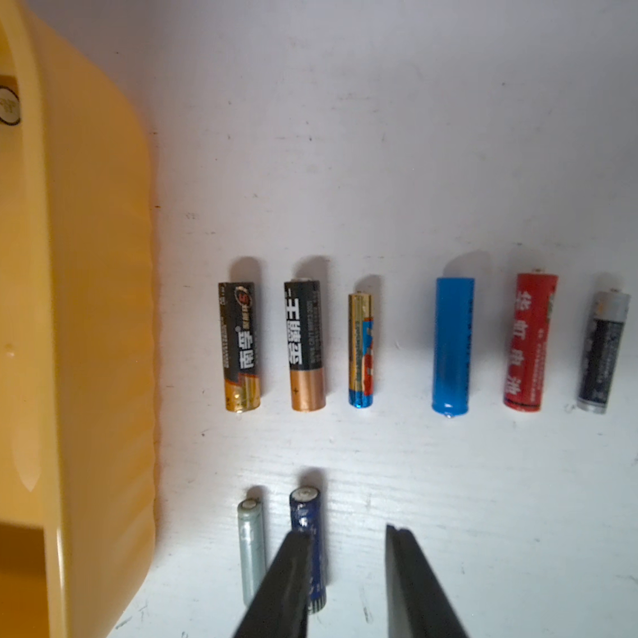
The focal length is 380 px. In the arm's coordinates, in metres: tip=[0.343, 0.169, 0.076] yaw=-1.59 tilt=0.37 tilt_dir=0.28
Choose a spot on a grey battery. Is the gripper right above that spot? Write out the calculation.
Grey battery: at (610, 302)
Going straight down, the gripper lands at: (361, 446)
Error right in the image ≈ 0.088 m
Error up in the image ≈ 0.058 m
Image right, in the arm's axes = (cos(yaw), sin(yaw)) = (cos(-1.59), sin(-1.59)) = (-0.019, -1.000)
Image up, in the arm's axes = (-sin(yaw), cos(yaw)) = (1.000, -0.019)
Move = error right * image right + error up * image up = 0.088 * (-0.019, -1.000) + 0.058 * (1.000, -0.019) = (0.056, -0.089) m
New position = tip + move = (0.343, 0.169) + (0.056, -0.089) = (0.399, 0.080) m
Length of the move = sqrt(0.056^2 + (-0.089)^2) = 0.105 m
Lined up (within 0.02 m)? 0.105 >= 0.02, so no
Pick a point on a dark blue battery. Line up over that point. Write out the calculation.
Dark blue battery: at (453, 288)
Going straight down, the gripper lands at: (361, 446)
Error right in the image ≈ 0.033 m
Error up in the image ≈ 0.062 m
Image right, in the arm's axes = (cos(yaw), sin(yaw)) = (cos(-1.59), sin(-1.59)) = (-0.019, -1.000)
Image up, in the arm's axes = (-sin(yaw), cos(yaw)) = (1.000, -0.019)
Move = error right * image right + error up * image up = 0.033 * (-0.019, -1.000) + 0.062 * (1.000, -0.019) = (0.061, -0.034) m
New position = tip + move = (0.343, 0.169) + (0.061, -0.034) = (0.404, 0.135) m
Length of the move = sqrt(0.061^2 + (-0.034)^2) = 0.070 m
Lined up before the move (within 0.02 m)? 0.070 >= 0.02, so no
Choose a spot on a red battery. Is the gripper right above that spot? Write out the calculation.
Red battery: at (535, 286)
Going straight down, the gripper lands at: (361, 446)
Error right in the image ≈ 0.061 m
Error up in the image ≈ 0.062 m
Image right, in the arm's axes = (cos(yaw), sin(yaw)) = (cos(-1.59), sin(-1.59)) = (-0.019, -1.000)
Image up, in the arm's axes = (-sin(yaw), cos(yaw)) = (1.000, -0.019)
Move = error right * image right + error up * image up = 0.061 * (-0.019, -1.000) + 0.062 * (1.000, -0.019) = (0.061, -0.062) m
New position = tip + move = (0.343, 0.169) + (0.061, -0.062) = (0.404, 0.107) m
Length of the move = sqrt(0.061^2 + (-0.062)^2) = 0.087 m
Lined up (within 0.02 m)? 0.087 >= 0.02, so no
